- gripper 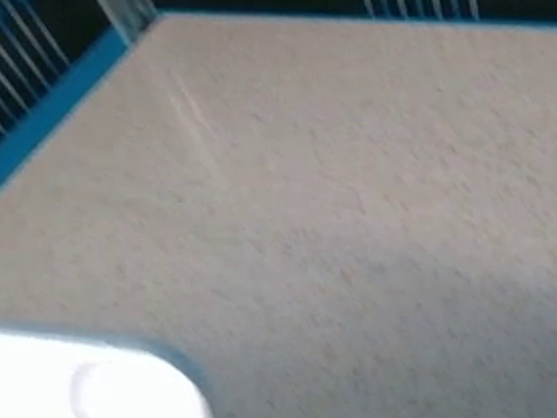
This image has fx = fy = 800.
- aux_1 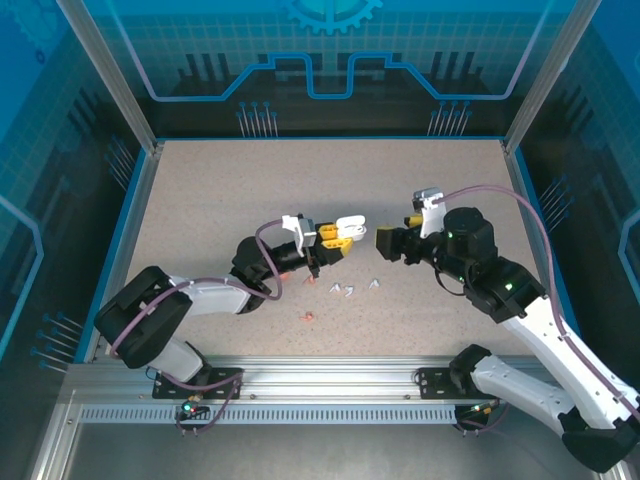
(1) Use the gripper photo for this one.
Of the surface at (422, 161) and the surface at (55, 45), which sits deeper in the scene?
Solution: the surface at (55, 45)
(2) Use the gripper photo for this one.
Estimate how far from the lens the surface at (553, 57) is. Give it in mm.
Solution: 627 mm
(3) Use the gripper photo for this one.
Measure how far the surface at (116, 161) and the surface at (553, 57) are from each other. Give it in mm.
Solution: 393 mm
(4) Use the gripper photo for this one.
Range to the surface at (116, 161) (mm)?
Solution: 755 mm
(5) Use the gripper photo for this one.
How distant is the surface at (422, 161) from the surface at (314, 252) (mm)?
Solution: 109 mm
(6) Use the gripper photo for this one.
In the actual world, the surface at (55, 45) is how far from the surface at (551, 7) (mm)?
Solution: 533 mm
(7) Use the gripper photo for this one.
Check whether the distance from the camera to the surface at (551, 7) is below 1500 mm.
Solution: yes
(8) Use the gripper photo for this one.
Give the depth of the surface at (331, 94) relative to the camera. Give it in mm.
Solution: 704 mm
